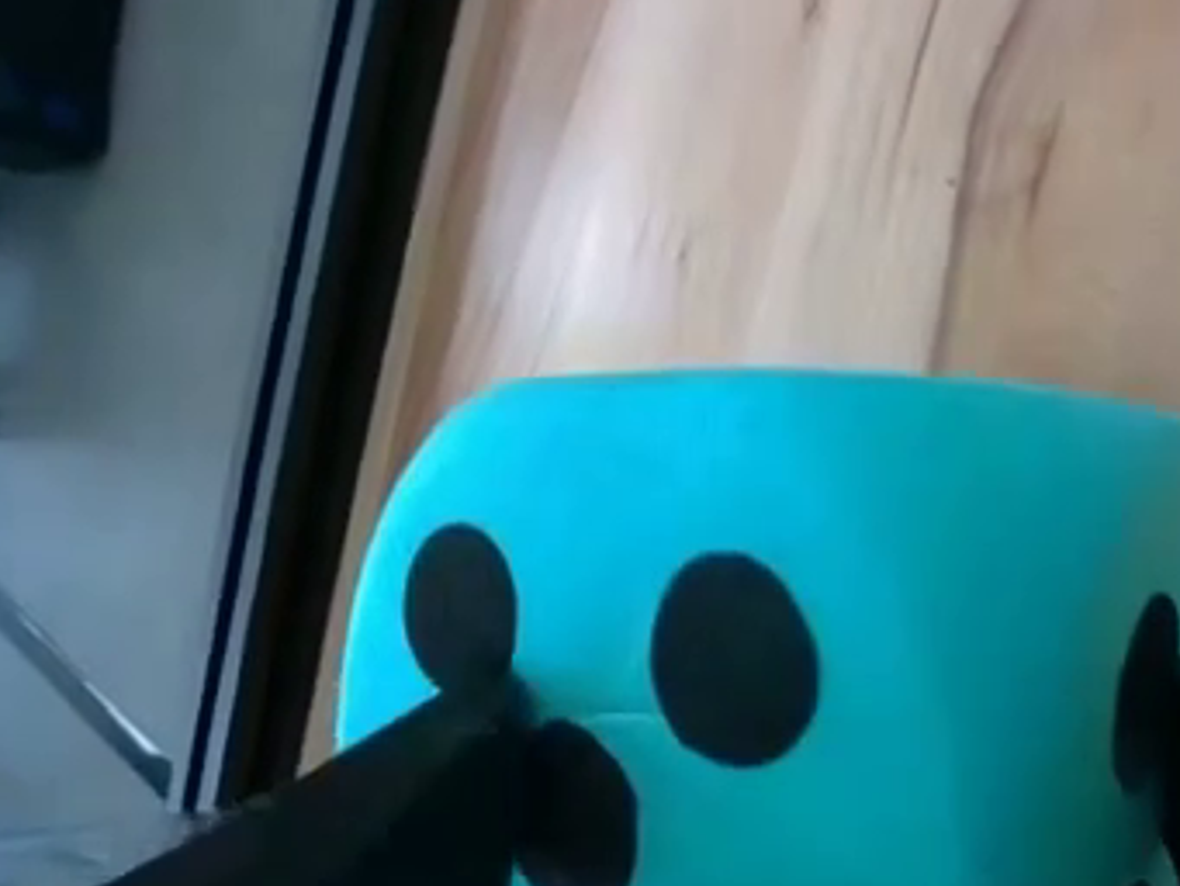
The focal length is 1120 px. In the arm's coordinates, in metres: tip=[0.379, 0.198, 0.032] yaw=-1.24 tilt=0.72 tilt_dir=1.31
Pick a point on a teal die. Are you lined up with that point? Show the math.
Teal die: at (804, 572)
Where the gripper would land if it went straight down: (846, 707)
Gap right in the image ≈ 0.012 m (measured in the arm's xy plane; from this camera angle, the point appears left of the landing spot)
Gap up in the image ≈ 0.015 m
Image right, in the arm's axes = (cos(yaw), sin(yaw)) = (cos(-1.24), sin(-1.24)) = (0.325, -0.946)
Image up, in the arm's axes = (-sin(yaw), cos(yaw)) = (0.946, 0.325)
Move = gap right × image right + gap up × image up = 0.012 × (0.325, -0.946) + 0.015 × (0.946, 0.325) = (0.018, -0.006) m
Goal = tip + move = (0.379, 0.198) + (0.018, -0.006) = (0.397, 0.192) m
Distance to move = √(0.018² + (-0.006)²) = 0.019 m
Lined up (within 0.02 m)? 0.019 < 0.02, so yes
